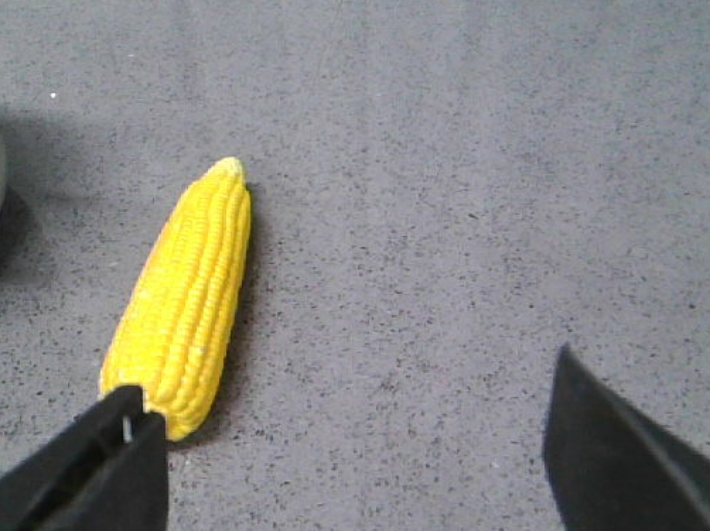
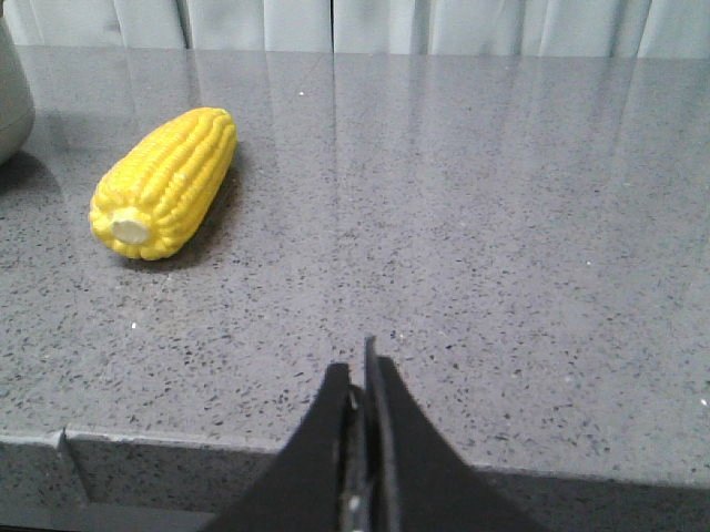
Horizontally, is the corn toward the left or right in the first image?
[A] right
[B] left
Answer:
B
